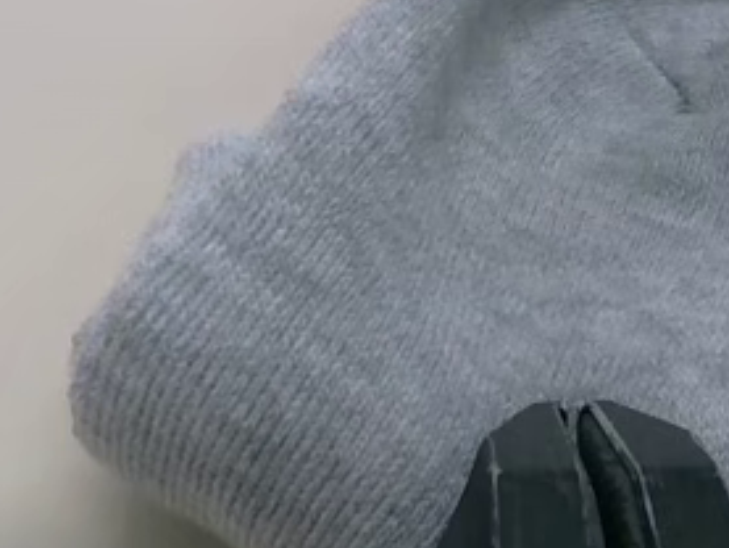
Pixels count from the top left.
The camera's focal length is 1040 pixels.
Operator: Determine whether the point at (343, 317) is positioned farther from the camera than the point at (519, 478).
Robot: Yes
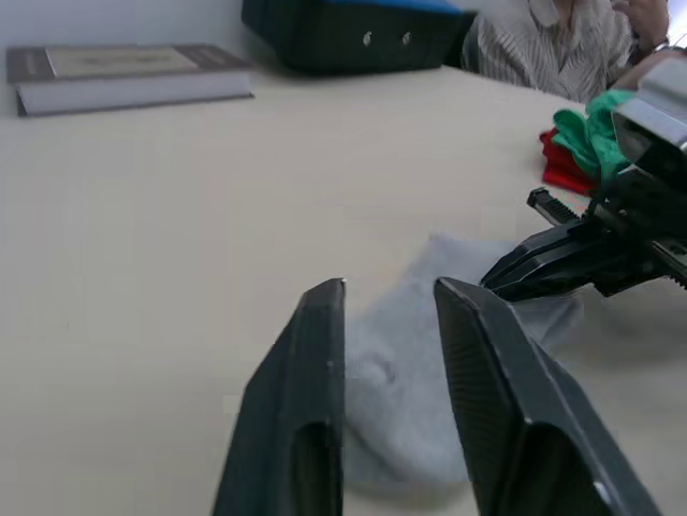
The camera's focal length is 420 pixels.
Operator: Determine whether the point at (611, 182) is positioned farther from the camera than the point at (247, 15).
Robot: No
